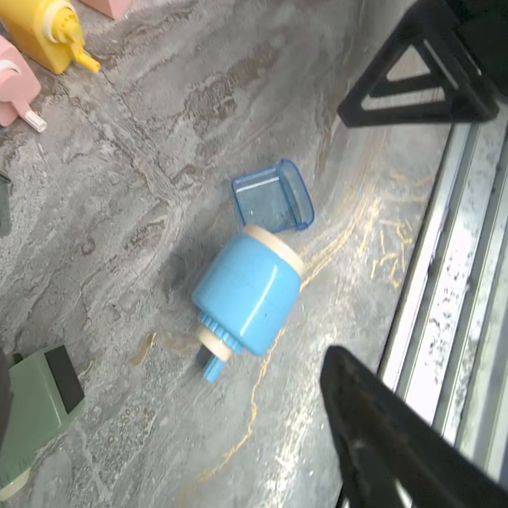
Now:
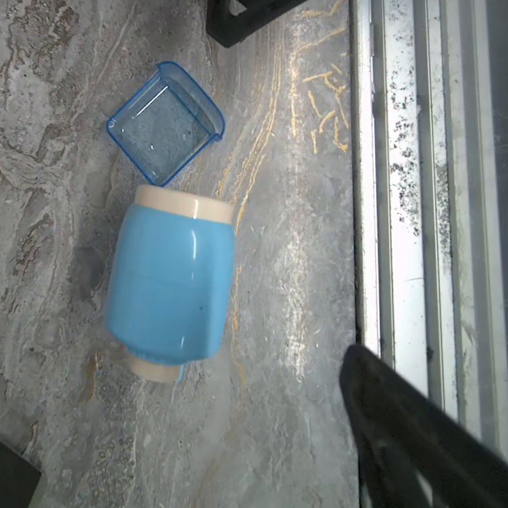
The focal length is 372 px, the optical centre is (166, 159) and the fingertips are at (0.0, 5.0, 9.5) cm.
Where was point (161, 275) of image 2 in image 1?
[247, 278]
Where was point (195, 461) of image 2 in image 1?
[192, 461]
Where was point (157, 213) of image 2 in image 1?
[256, 242]
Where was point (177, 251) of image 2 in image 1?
[262, 271]
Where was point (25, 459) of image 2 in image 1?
[78, 379]
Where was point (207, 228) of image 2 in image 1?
[285, 268]
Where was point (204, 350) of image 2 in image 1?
[255, 346]
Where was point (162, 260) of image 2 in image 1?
[250, 270]
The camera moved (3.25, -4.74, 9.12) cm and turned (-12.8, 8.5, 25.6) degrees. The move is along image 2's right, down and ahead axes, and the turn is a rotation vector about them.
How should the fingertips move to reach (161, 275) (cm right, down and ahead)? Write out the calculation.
In image 1: (247, 278)
Lens distortion: small
With the camera's turn undone = (247, 278) rotated by (12.8, -8.5, -25.6) degrees = (213, 160)
Disparity in y = 160 - 275 = -115 px
Pixels from centre = 160 - 159 = 1 px
Depth = (focal length * move down - pixels from centre * move ahead) / disparity = (372 * (-4.74) - 1 * 9.12) / (-115) = (-1763.28 - 9.12) / (-115) = -1772.4 / (-115) = 15.4 cm
Right of the camera: about -0.2 cm
Down from the camera: about 4.5 cm
Offset = (right, down, depth) - fingertips = (-0.2, 4.5, 15.4) - (0.0, 5.0, 9.5) = (-0.2, -0.5, 5.9) cm
Between the fingers? no
